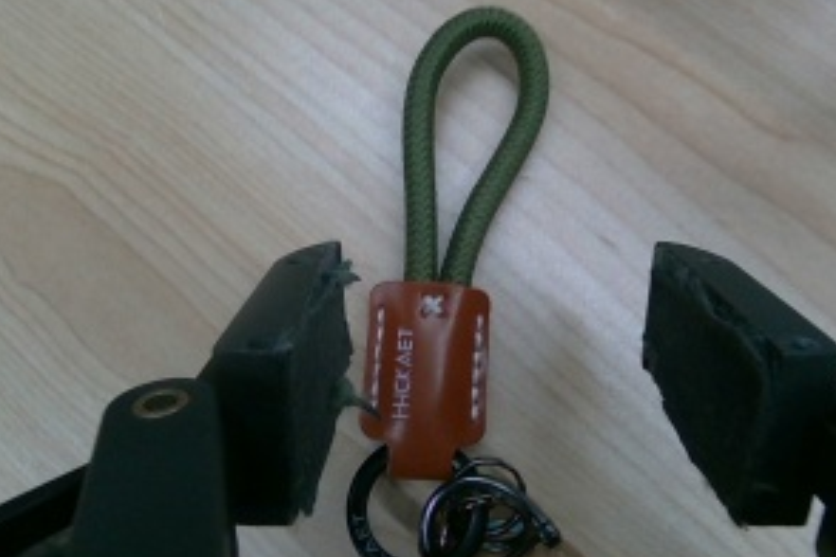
> I'm curious how wide the orange tag is. (Unit: mm) Tell me briefly.
I'd say 24 millimeters.
> What's the end-to-end length of the orange tag? (Unit: mm) Tell me briefly.
About 39 millimeters.
> Give the depth of the orange tag relative to the camera. (Unit: mm) Tell me briefly.
Roughly 125 millimeters.
